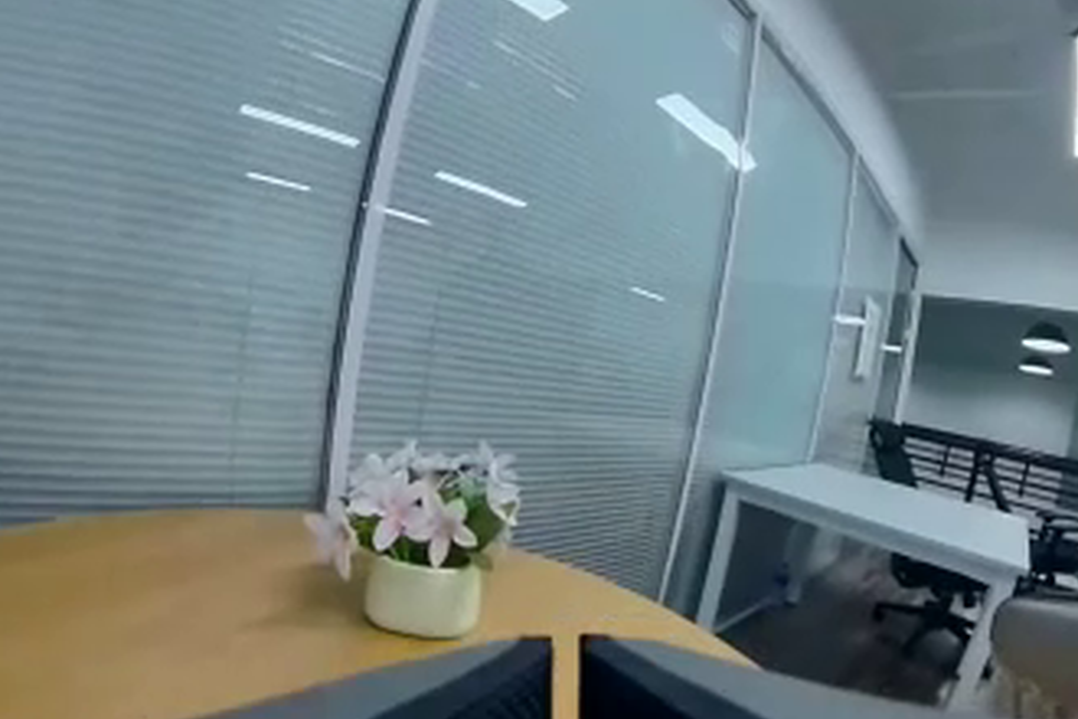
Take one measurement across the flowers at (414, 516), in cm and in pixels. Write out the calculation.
Real size ≈ 12.6 cm
Edge pixels: (408, 446), (418, 563)
Apparent size = sqrt((418 - 408)^2 + (563 - 446)^2) = 117 px
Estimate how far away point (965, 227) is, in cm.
326.7
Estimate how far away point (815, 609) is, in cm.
223.4
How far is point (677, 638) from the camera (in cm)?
55.7
